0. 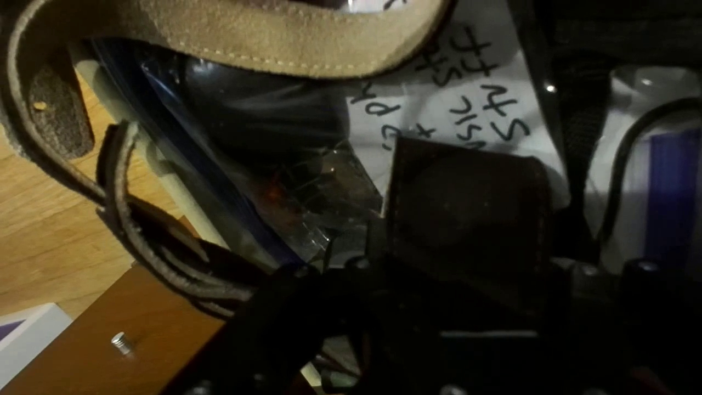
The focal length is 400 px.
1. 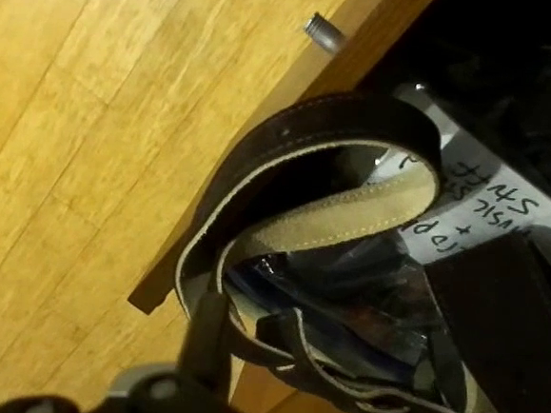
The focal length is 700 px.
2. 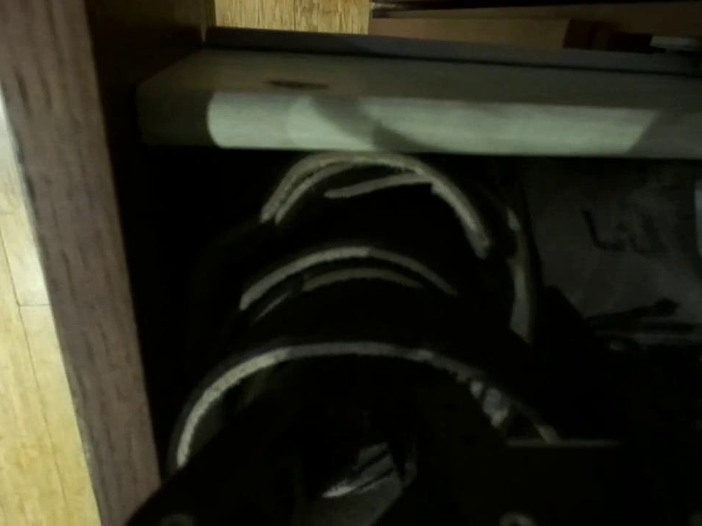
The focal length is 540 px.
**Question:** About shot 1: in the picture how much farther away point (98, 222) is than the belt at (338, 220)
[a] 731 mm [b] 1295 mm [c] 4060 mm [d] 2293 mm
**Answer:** [b] 1295 mm

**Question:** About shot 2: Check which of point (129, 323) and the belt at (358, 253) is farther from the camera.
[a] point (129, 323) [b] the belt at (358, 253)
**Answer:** [b] the belt at (358, 253)

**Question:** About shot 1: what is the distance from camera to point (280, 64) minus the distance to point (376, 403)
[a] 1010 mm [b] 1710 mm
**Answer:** [a] 1010 mm

